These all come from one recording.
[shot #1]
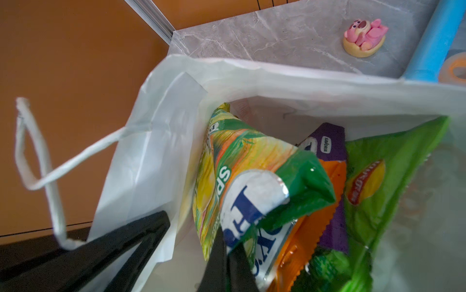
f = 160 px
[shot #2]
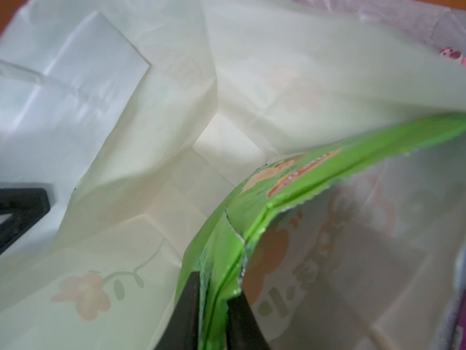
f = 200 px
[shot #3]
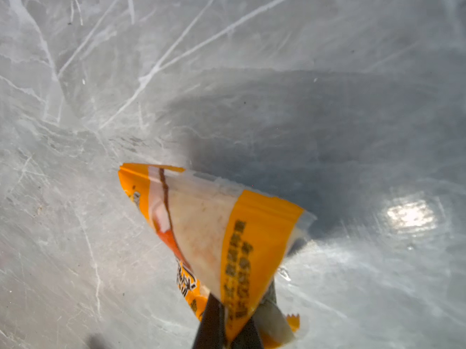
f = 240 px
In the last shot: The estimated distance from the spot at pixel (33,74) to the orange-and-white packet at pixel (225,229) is 15.9cm.
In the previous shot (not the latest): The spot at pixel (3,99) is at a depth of 7.7cm.
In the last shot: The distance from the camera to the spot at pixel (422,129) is 8.6cm.
